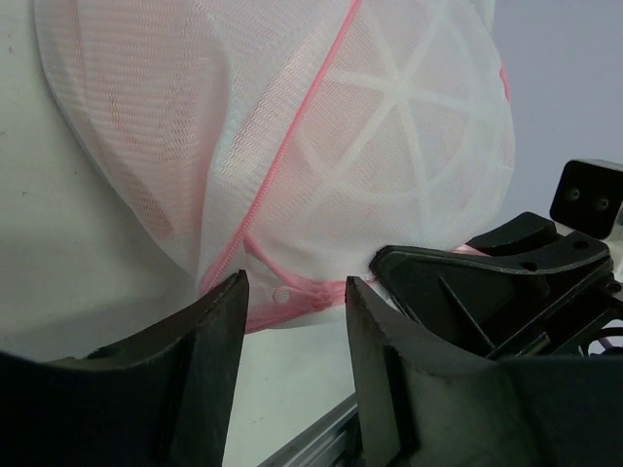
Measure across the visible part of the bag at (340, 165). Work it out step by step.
Physical size ≈ 19.0 cm
Opposite edges: (96, 165), (512, 165)
Size in the image = 512 - 96 = 416 px
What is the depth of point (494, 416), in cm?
3.5
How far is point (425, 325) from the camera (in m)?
0.187
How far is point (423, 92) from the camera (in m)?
0.161
